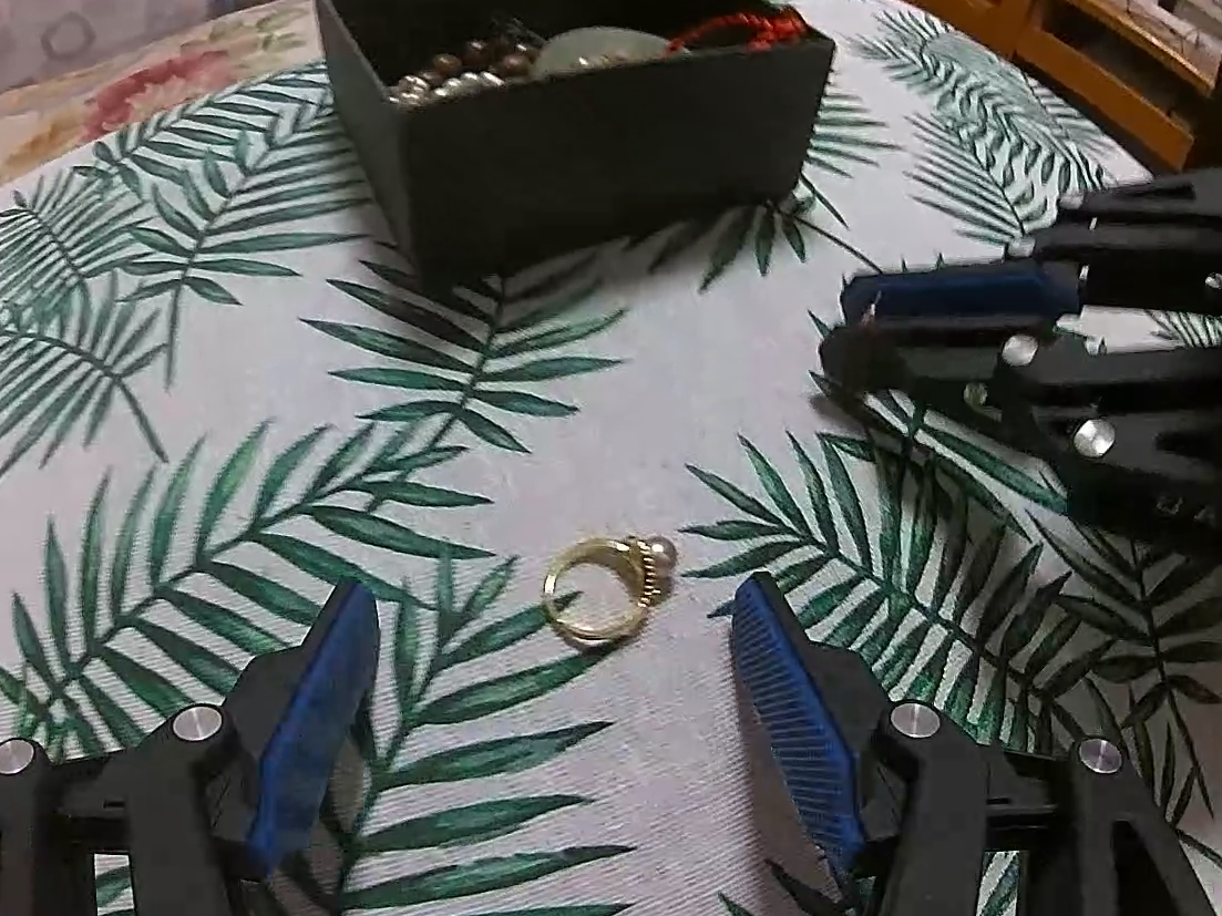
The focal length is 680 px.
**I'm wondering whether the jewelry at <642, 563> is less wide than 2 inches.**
Yes.

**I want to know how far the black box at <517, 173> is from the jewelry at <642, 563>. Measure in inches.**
About 3.7 inches.

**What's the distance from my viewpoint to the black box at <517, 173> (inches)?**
About 6.1 inches.

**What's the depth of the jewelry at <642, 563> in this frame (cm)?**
About 13.1 centimetres.

